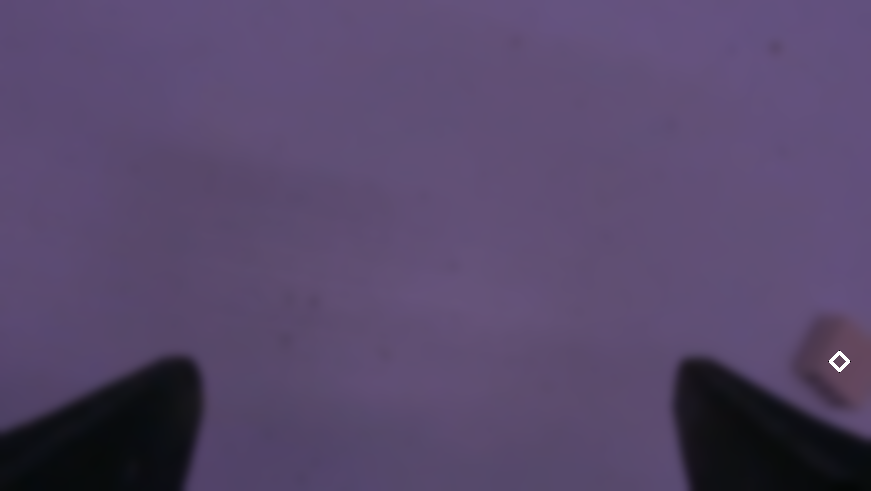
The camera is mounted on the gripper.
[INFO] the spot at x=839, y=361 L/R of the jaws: right
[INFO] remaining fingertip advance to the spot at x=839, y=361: 12.6 cm
